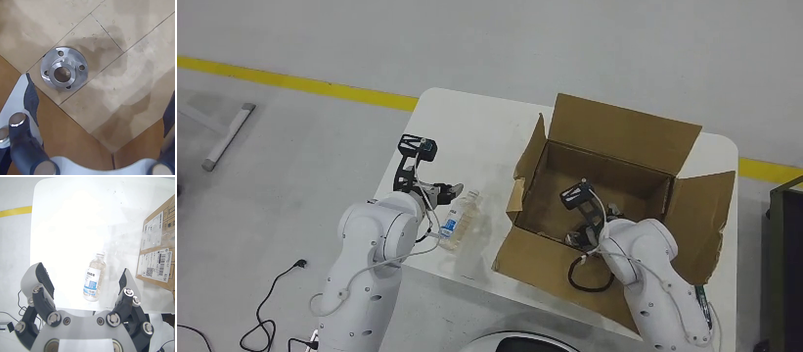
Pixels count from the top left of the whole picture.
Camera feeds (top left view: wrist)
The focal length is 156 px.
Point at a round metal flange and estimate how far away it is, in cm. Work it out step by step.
Location: (63, 73)
Edges: (40, 69), (87, 69)
Size in the image = 87 - 40 = 47 px
Physical size ≈ 5.7 cm
Distance = focal length × physical size / size in the image = 156 × 5.7 / 47 = 18.9 cm
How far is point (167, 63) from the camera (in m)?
0.199
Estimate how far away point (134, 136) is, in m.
0.230
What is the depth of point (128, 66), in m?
0.196
